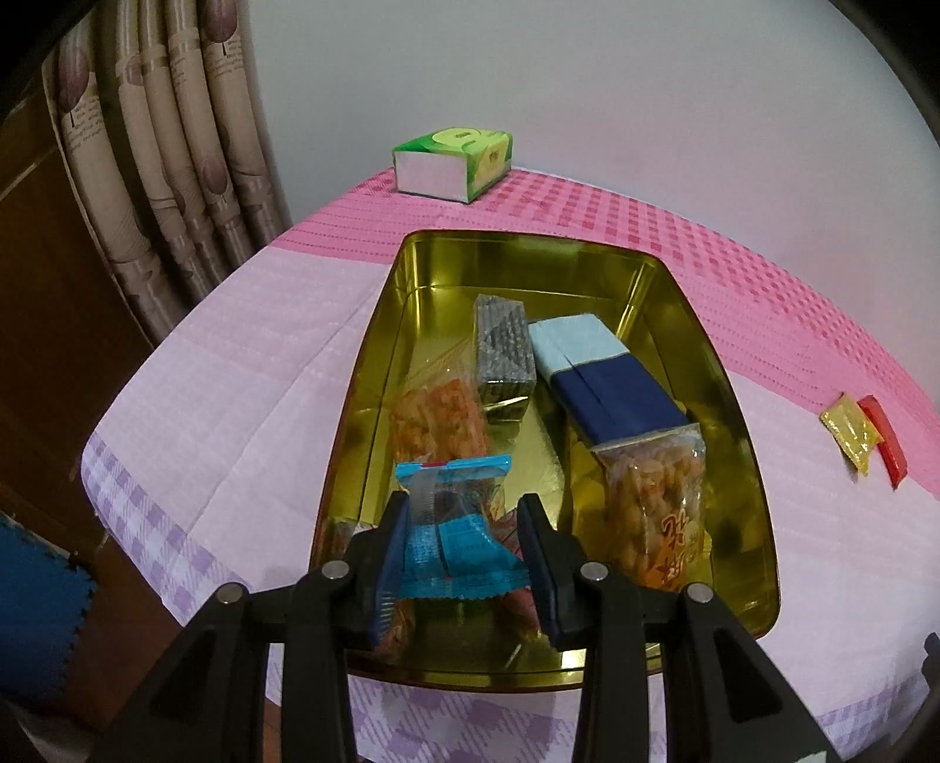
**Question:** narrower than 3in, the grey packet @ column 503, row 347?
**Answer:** yes

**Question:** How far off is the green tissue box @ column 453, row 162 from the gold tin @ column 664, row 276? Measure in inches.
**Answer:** The distance is about 9.7in.

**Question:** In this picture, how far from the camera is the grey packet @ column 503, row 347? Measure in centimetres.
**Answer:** Estimated at 17.2cm.

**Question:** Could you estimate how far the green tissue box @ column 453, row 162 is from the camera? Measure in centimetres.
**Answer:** About 31.3cm from the camera.

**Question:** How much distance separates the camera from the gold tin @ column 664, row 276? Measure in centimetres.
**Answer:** 20.1cm, roughly.

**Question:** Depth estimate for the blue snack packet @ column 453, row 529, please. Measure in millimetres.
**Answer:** I'd say 113mm.

